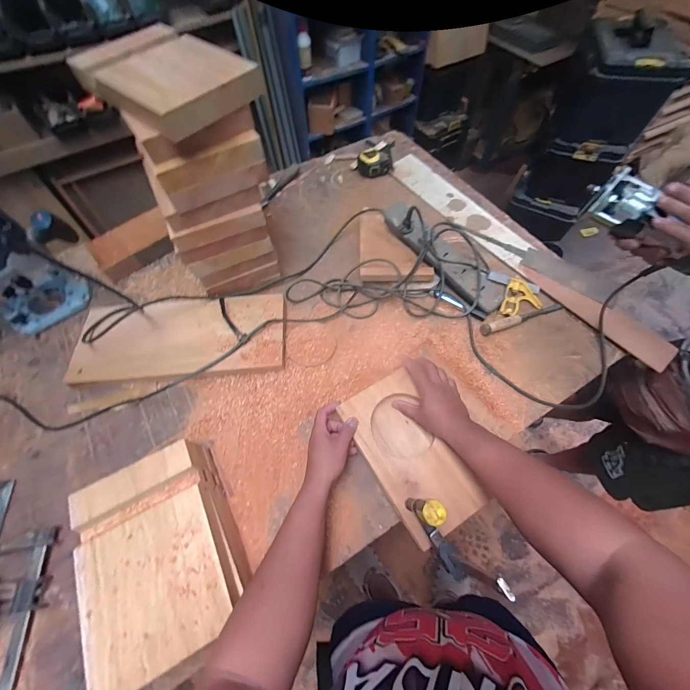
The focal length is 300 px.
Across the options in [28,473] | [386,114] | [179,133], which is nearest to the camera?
[179,133]

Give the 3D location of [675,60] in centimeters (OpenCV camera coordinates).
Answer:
(122.3, -105.1, 111.1)

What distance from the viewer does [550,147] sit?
1.514 meters

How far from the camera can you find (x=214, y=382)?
0.624m

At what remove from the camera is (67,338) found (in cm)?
66.8

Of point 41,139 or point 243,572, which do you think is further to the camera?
point 41,139

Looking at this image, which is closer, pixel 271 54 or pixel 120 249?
pixel 120 249

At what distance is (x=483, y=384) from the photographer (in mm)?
593

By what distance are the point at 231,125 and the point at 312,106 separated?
139.9 cm

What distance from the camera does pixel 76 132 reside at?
1.247 m

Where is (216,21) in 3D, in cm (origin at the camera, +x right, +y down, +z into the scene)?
(-53.2, -133.9, 124.5)

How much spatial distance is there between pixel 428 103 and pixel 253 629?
7.973 ft

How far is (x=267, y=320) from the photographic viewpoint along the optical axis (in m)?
0.657

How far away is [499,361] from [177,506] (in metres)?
0.633

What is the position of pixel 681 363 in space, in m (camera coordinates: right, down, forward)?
(0.740, 0.040, 0.661)

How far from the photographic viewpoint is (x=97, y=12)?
1.059 metres

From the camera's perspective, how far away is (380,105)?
1.770m

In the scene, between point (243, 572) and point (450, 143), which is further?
point (450, 143)

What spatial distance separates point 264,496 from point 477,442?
1.202 ft

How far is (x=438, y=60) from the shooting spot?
1.675 meters

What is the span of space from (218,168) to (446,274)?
19.34 inches

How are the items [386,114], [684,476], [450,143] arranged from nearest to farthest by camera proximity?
[684,476], [386,114], [450,143]

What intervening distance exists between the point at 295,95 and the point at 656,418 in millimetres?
1898
